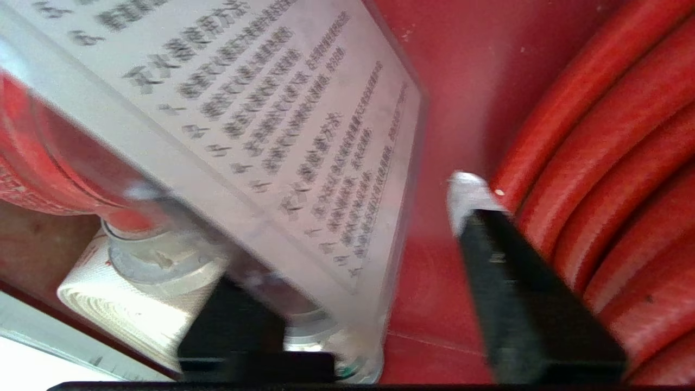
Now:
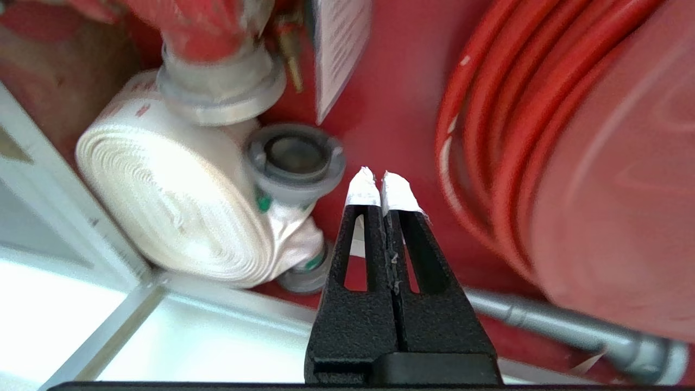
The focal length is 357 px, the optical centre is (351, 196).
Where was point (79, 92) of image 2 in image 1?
[63, 230]
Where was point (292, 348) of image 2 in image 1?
out of view
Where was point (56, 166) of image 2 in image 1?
[38, 323]
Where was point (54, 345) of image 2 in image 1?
out of view
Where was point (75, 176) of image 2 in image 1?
[66, 323]
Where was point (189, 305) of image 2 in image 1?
out of view
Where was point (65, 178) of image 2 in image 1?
[53, 330]
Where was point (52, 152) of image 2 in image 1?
[31, 310]
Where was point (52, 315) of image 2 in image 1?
out of view
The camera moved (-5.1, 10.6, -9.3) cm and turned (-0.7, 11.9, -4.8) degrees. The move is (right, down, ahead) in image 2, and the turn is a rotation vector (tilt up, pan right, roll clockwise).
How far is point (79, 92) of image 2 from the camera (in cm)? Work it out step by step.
Same point in image 1: (63, 230)
Lens distortion: small
With the camera's turn undone = (63, 230) rotated by (0.7, -11.9, 4.8) degrees = (-89, 200)
Disparity in x = -89 - 79 = -168 px
Pixels from centre = -89 - 351 = -440 px
Depth = (focal length × move right - pixels from centre × move ahead) / disparity = (357 × (-5.1) - (-440) × (-9.3)) / (-168) = (-1820.7 - 4092) / (-168) = -5912.7 / (-168) = 35.2 cm
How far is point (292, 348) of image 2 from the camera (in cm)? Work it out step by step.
Same point in image 1: out of view, so can't triangulate
Depth by eye ≈ 45.6 cm
